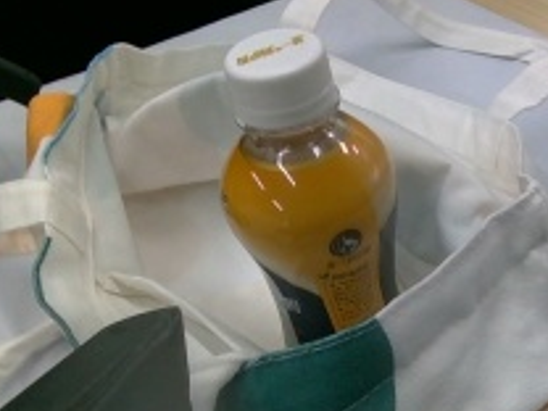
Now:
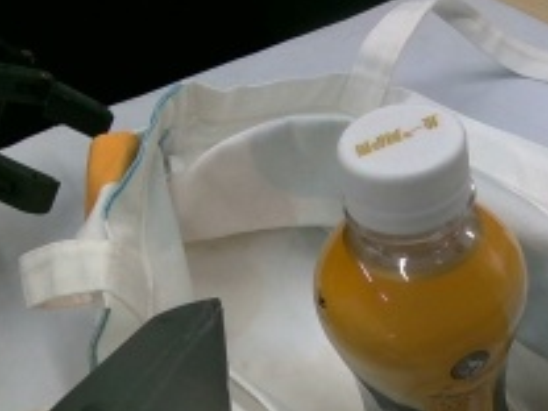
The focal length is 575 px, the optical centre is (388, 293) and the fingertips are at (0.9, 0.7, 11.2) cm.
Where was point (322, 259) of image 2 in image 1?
[225, 166]
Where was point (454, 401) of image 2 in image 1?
[341, 283]
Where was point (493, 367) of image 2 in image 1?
[369, 250]
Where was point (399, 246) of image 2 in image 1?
[274, 139]
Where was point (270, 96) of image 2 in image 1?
[197, 59]
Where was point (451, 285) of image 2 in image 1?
[323, 174]
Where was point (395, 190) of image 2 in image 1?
[267, 89]
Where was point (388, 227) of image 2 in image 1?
[265, 123]
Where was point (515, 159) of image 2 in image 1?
[422, 111]
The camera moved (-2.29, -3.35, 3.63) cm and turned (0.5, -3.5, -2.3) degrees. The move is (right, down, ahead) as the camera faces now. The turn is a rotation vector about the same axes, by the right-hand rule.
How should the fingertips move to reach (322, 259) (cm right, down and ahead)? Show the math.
Match in image 1: (225, 166)
Lens distortion: small
Corrected for the turn = (225, 166) rotated by (-0.5, 3.5, 2.3) degrees = (268, 167)
Parallax in y = 167 - 259 = -92 px
Pixels from centre = 167 - 293 = -126 px
Depth = (focal length * move down - pixels from centre * move ahead) / parallax = (575 * (-3.35) - (-126) * 3.63) / (-92) = (-1926.25 - (-457.38)) / (-92) = -1468.87 / (-92) = 16.0 cm
Right of the camera = (x - centre x) * depth / focal length = (322 - 388) * 16.0 / 575 = -1.8 cm
Down from the camera = (y - centre y) * depth / focal length = (259 - 293) * 16.0 / 575 = -0.9 cm
Offset = (right, down, depth) - fingertips = (-1.8, -0.9, 16.0) - (0.9, 0.7, 11.2) = (-2.7, -1.6, 4.8) cm
Between the fingers? no
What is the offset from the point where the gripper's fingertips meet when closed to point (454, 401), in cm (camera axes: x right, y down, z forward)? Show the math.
Match in image 1: (341, 283)
Lens distortion: small
Corrected for the turn = (341, 283) rotated by (-0.5, 3.5, 2.3) degrees = (377, 287)
Parallax in y = 287 - 401 = -114 px
Pixels from centre = 287 - 293 = -6 px
Depth = (focal length * move down - pixels from centre * move ahead) / parallax = (575 * (-3.35) - (-6) * 3.63) / (-114) = (-1926.25 - (-21.78)) / (-114) = -1904.47 / (-114) = 16.7 cm
Right of the camera = (x - centre x) * depth / focal length = (454 - 388) * 16.7 / 575 = 1.9 cm
Down from the camera = (y - centre y) * depth / focal length = (401 - 293) * 16.7 / 575 = 3.1 cm
Offset = (right, down, depth) - fingertips = (1.9, 3.1, 16.7) - (0.9, 0.7, 11.2) = (1.0, 2.4, 5.5) cm
Between the fingers? no
